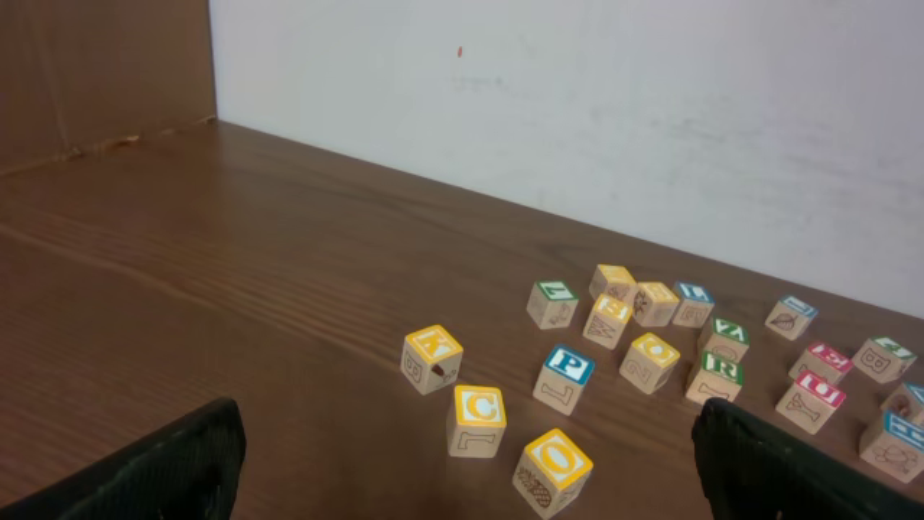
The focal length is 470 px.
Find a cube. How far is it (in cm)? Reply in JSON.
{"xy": [430, 356], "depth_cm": 31.0}
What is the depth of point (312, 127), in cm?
66.4
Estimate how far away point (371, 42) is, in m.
0.589
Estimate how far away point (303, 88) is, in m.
0.641
